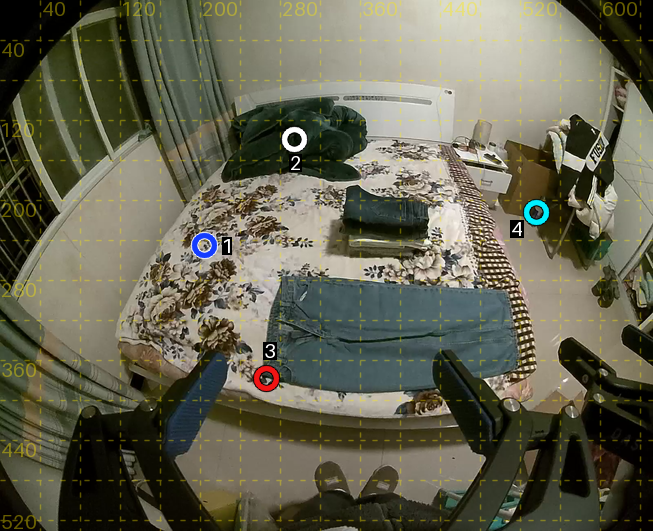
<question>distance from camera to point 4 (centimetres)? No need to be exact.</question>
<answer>159 cm</answer>
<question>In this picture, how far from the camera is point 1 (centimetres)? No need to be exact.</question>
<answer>108 cm</answer>
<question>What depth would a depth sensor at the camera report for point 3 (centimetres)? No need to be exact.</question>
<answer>71 cm</answer>
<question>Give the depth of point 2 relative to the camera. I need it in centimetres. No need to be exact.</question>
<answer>129 cm</answer>
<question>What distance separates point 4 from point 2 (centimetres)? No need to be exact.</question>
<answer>208 cm</answer>
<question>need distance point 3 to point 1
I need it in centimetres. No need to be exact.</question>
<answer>71 cm</answer>
